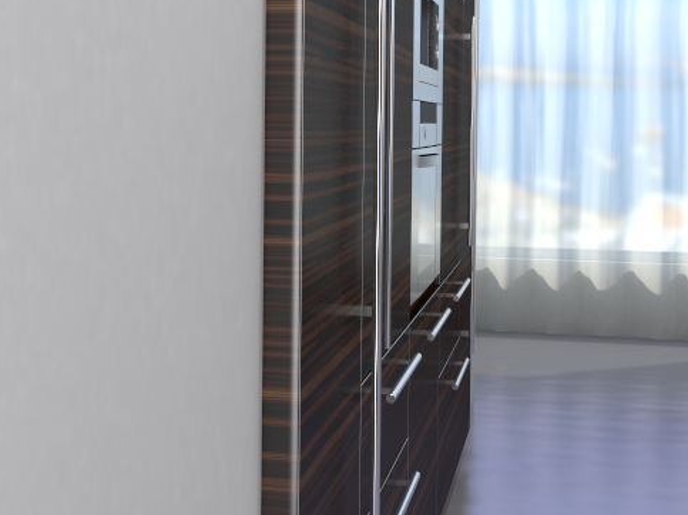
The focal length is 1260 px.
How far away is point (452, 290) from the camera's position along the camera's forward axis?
461 cm

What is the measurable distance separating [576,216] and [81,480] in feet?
25.0

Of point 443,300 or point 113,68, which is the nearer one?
point 113,68

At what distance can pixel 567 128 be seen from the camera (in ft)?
28.0

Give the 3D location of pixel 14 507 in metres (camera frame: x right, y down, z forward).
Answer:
(-0.29, 0.22, 1.10)

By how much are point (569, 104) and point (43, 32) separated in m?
7.68

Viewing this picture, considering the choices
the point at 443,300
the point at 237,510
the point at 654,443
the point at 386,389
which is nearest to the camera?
the point at 237,510

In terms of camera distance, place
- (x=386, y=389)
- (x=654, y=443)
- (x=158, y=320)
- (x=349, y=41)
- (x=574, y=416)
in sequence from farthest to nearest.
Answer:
1. (x=574, y=416)
2. (x=654, y=443)
3. (x=386, y=389)
4. (x=349, y=41)
5. (x=158, y=320)

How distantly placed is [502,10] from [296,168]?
22.6 feet

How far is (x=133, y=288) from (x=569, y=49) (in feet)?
24.5

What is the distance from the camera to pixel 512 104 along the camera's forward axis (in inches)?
338

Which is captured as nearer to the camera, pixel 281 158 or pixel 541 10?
pixel 281 158

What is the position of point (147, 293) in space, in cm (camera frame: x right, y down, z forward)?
(-22, 4, 143)

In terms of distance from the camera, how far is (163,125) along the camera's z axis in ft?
4.79

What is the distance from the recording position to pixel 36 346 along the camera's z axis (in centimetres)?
113

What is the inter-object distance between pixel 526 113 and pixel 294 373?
6.84 m

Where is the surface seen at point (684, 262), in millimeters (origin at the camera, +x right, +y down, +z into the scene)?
(2245, 23, 8570)

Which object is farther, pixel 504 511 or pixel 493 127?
pixel 493 127

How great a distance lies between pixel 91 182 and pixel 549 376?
6291 mm

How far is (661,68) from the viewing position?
8398 millimetres

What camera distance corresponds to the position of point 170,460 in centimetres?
154

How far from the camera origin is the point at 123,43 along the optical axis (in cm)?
132

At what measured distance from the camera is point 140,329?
141cm
